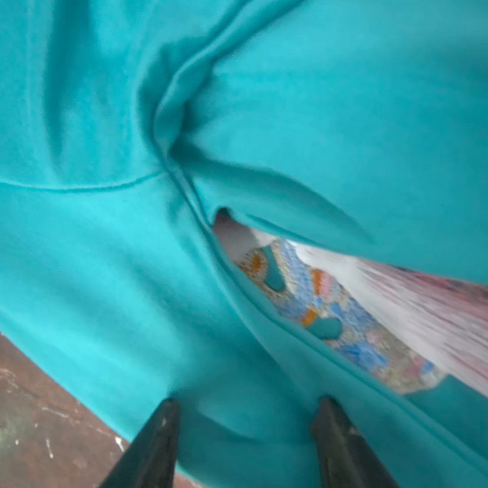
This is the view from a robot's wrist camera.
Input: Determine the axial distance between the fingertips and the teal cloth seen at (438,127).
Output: 1.8 cm.
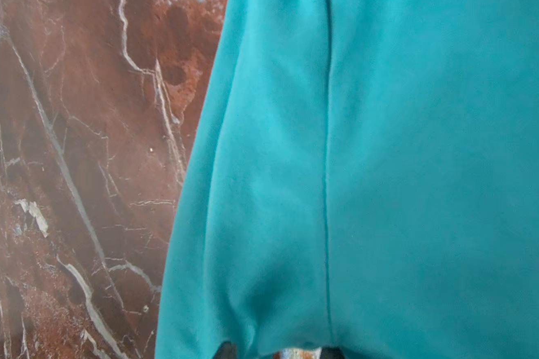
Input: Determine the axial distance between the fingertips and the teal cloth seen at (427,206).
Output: 1.2 cm.
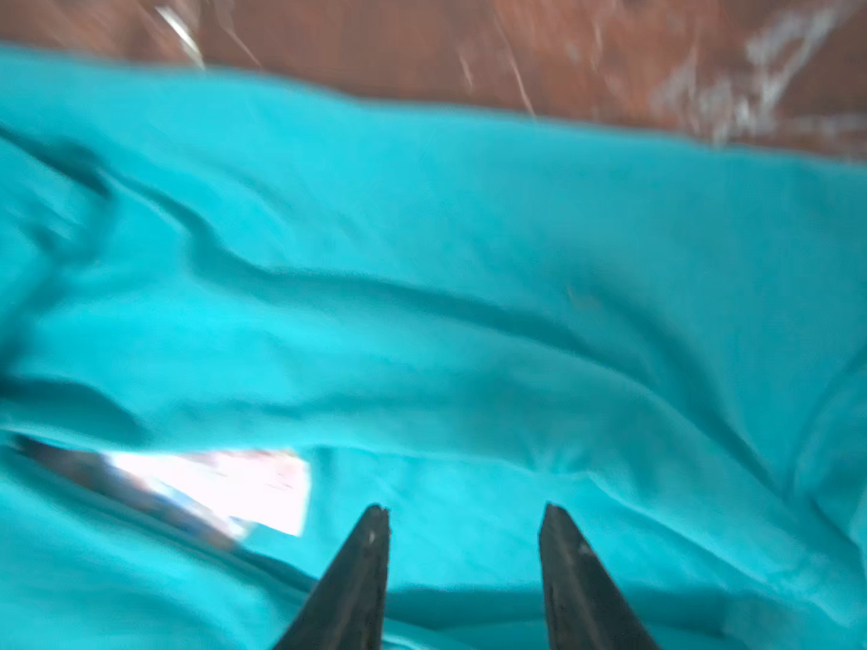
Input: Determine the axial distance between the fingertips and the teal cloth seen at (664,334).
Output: 5.6 cm.
